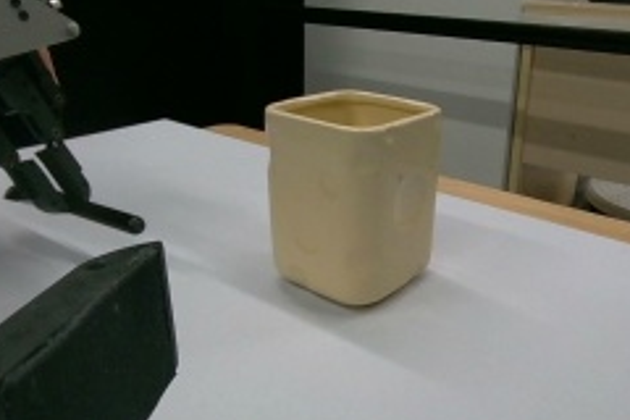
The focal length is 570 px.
true width of the cup ... 10 cm
the cup range from camera ... 30 cm
